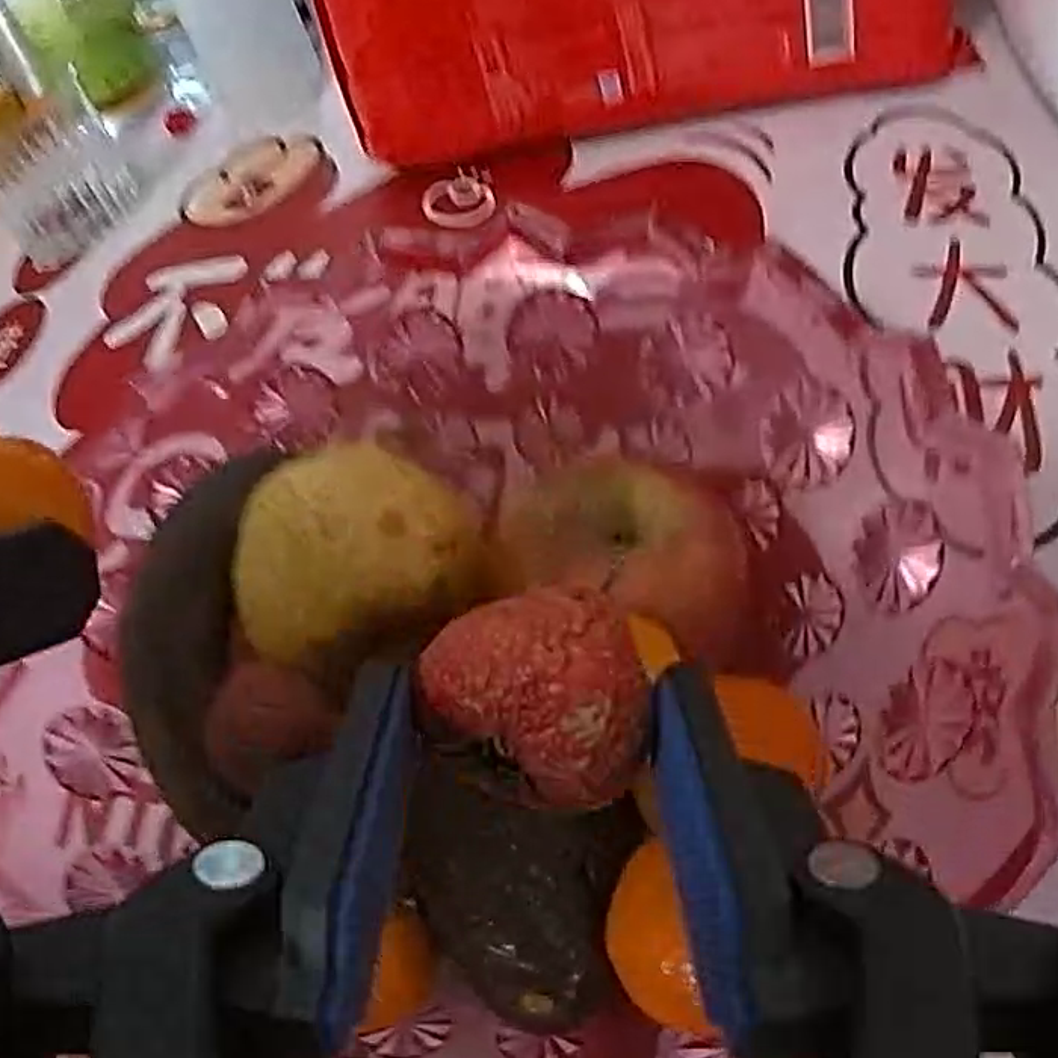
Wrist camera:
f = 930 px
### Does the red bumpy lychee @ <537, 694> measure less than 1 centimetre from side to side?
no

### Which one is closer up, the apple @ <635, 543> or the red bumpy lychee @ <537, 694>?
the red bumpy lychee

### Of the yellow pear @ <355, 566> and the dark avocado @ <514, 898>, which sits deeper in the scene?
the yellow pear

